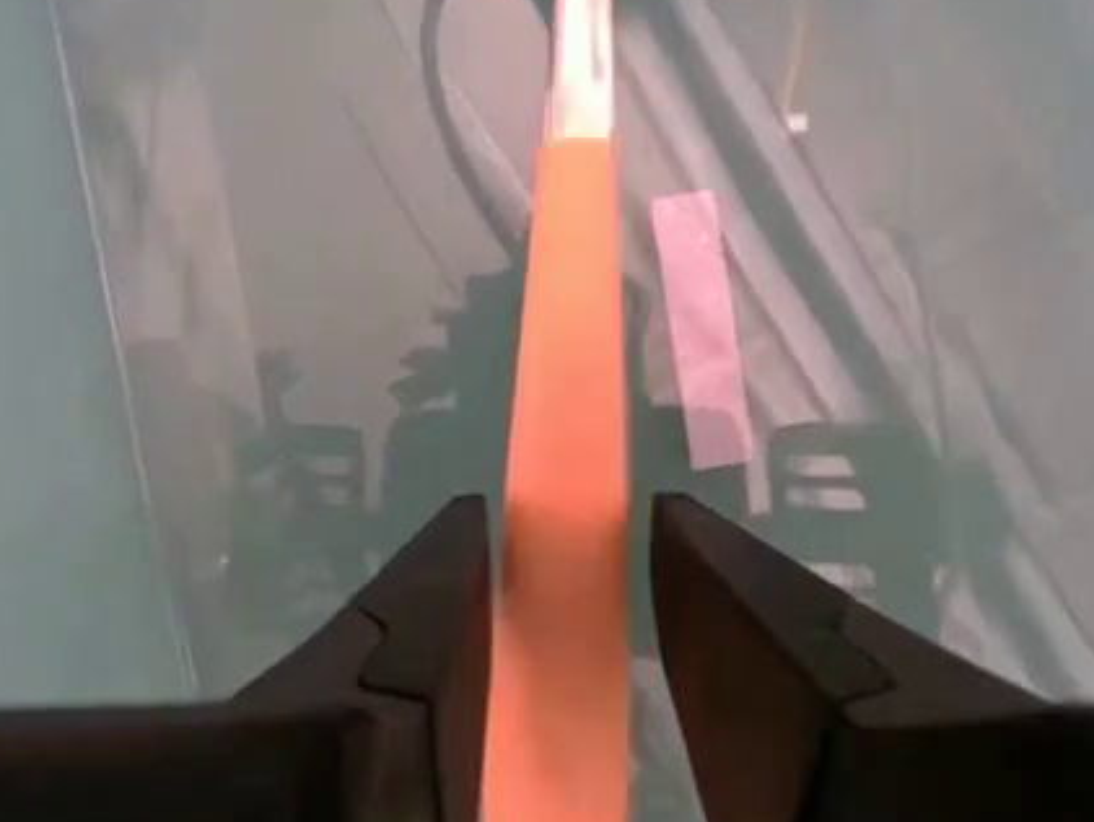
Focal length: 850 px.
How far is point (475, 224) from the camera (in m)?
0.124
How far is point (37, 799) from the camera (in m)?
0.036
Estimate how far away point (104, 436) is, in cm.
12.4
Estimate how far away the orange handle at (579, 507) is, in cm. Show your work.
Real size ≈ 1.4 cm
Endpoints: (505, 503), (625, 510)
Apparent size = sqrt((625 - 505)^2 + (510 - 503)^2) = 120 px
Depth = focal length * real size / apparent size = 850 * 1.4 / 120 = 9.9 cm
